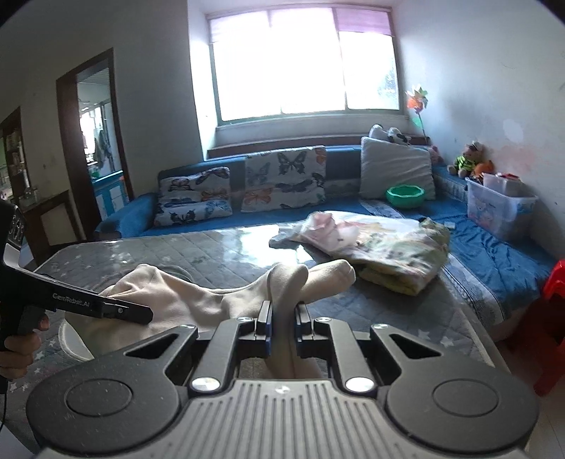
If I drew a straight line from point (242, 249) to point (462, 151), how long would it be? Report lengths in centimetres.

~193.5 cm

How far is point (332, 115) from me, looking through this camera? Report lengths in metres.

It's 2.457 m away.

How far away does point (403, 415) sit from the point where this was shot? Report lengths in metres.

The depth is 0.042 m.

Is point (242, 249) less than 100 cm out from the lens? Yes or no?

yes

